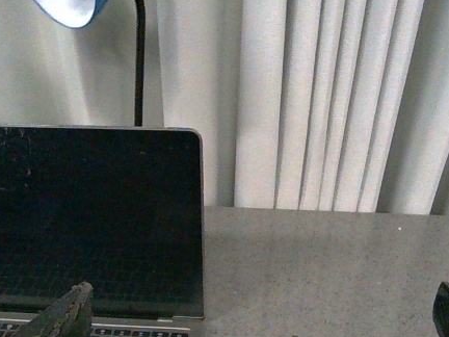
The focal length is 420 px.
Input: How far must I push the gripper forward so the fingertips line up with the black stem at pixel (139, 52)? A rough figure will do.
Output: Roughly 40 centimetres.
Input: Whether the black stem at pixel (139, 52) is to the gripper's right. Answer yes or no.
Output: No.
